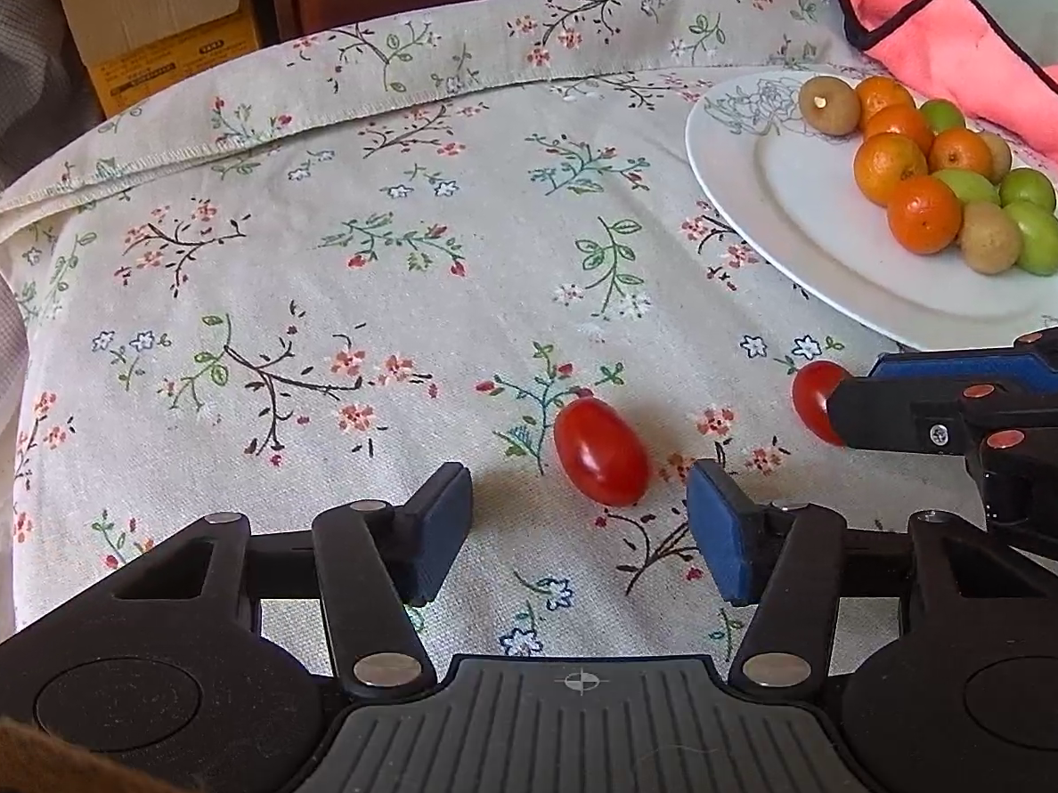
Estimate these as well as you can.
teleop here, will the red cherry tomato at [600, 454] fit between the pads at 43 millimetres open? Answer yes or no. yes
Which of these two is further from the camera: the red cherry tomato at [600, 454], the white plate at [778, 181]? The white plate is the farther one.
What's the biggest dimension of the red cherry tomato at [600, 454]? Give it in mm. I'd say 31 millimetres.
